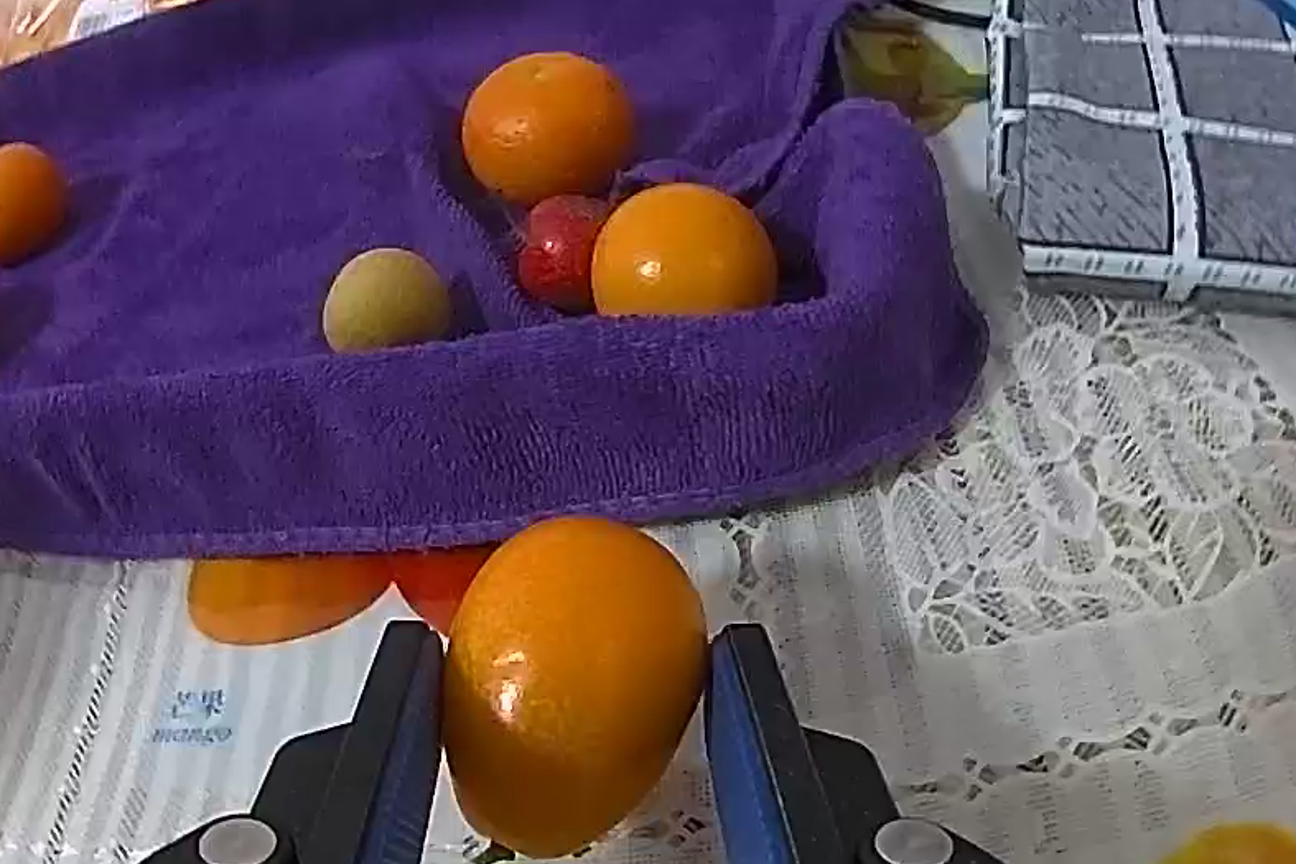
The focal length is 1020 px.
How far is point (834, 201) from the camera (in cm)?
17.3
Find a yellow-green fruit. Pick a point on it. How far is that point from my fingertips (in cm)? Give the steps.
Where the fingertips would meet: at (581, 675), depth ≈ 12.9 cm
Yellow-green fruit: at (386, 295), depth ≈ 19.7 cm
Forward = object depth − fingertip depth = 19.7 − 12.9 = 6.8 cm
Right of the fingertips ≈ -3.8 cm
Down from the fingertips ≈ -5.6 cm
Total distance = √(forward² + right² + down²) = √(6.8² + (-3.8)² + (-5.6)²) = 9.6 cm
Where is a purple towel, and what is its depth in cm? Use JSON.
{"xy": [157, 392], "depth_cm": 16.8}
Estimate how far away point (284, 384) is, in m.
0.162
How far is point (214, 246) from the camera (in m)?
0.262
